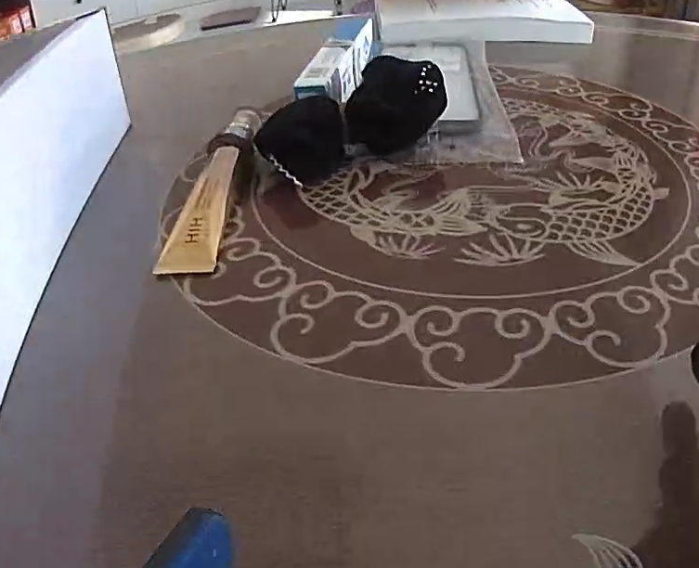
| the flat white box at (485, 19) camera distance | 48.3 centimetres |
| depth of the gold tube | 28.9 centimetres |
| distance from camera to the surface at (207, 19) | 252.9 centimetres |
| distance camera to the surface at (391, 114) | 31.0 centimetres |
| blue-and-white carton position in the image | (332, 65) |
